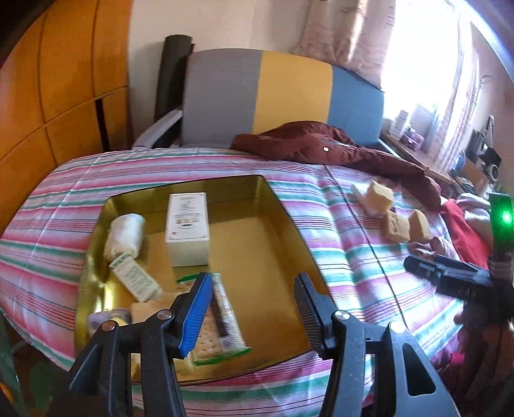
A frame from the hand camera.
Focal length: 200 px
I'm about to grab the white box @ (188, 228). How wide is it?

5.3 centimeters

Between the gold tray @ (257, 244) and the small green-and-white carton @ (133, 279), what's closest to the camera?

the small green-and-white carton

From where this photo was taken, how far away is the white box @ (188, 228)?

22.9 centimeters

